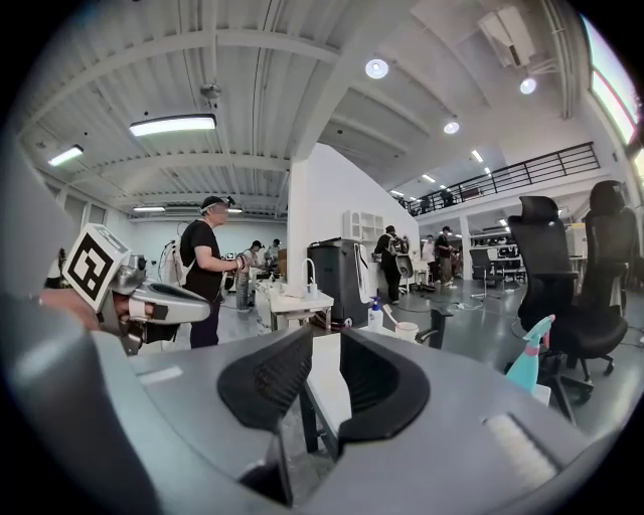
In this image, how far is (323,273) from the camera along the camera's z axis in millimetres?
1761

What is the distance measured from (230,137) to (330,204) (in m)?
2.119

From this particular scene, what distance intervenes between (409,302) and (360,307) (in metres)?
1.432

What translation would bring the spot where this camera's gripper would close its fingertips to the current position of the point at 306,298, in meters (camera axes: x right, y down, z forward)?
(-0.174, 0.383, 1.330)

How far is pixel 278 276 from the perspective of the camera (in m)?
2.264

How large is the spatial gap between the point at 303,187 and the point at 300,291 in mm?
1403

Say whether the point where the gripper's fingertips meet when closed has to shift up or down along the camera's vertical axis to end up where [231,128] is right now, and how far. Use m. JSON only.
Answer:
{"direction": "up", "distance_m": 1.735}

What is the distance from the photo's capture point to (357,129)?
15.269 feet

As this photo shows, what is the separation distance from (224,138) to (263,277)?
7.332 feet

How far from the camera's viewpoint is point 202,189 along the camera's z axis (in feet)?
9.769

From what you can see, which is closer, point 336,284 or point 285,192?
point 336,284

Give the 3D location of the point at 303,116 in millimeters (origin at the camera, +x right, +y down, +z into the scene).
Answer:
(-248, -1574, 1381)

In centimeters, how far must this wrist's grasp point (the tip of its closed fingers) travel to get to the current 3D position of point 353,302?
172.5

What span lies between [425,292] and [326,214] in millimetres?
2933

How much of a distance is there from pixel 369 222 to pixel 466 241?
4.069 meters

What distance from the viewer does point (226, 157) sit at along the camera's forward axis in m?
1.959

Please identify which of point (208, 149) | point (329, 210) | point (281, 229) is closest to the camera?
point (208, 149)

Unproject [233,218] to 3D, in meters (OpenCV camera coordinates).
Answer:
(-2.668, -1.019, 4.010)

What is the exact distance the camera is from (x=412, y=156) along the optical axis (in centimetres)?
561.1

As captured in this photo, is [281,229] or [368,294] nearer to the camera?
[368,294]

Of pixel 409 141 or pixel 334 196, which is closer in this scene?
pixel 334 196

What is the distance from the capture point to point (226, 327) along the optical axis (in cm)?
217.0

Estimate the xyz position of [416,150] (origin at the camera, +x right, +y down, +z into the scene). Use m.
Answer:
(4.002, -4.543, 5.340)

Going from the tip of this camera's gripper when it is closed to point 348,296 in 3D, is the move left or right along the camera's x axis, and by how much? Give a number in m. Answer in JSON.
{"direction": "right", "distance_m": 0.276}

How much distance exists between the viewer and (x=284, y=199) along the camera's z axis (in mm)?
3473

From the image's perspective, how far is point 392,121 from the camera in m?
4.355

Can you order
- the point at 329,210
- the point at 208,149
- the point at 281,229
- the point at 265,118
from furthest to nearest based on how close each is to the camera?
the point at 281,229 > the point at 329,210 > the point at 208,149 > the point at 265,118
